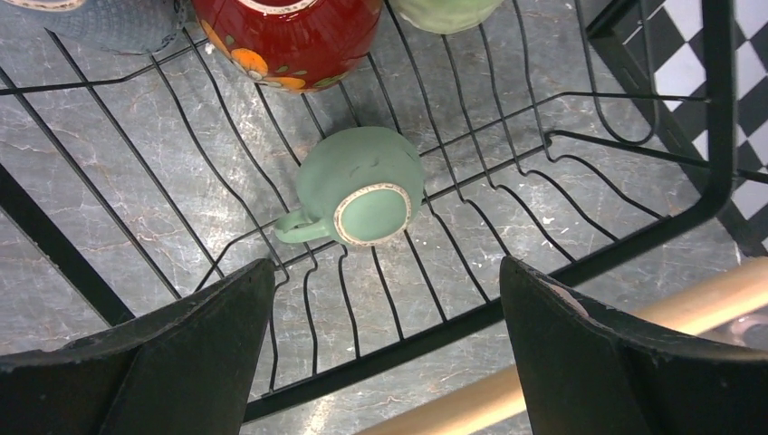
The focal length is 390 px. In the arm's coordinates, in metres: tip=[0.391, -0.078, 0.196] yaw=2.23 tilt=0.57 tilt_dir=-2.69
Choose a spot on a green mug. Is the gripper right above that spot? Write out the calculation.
Green mug: at (358, 186)
Where the gripper would land: (365, 199)
Offset right in the picture ≈ -0.004 m
Offset up in the picture ≈ 0.008 m
Picture right, in the arm's axes = (cos(yaw), sin(yaw)) = (cos(2.23), sin(2.23)) = (-0.612, 0.790)
Picture up, in the arm's axes = (-sin(yaw), cos(yaw)) = (-0.790, -0.612)
Move = offset right · picture right + offset up · picture up = -0.004 · (-0.612, 0.790) + 0.008 · (-0.790, -0.612) = (-0.004, -0.008) m
Goal = tip + move = (0.391, -0.078) + (-0.004, -0.008) = (0.387, -0.086) m
Length of the move = √((-0.004)² + (-0.008)²) = 0.009 m
Lined up (within 0.02 m)? 0.009 < 0.02, so yes
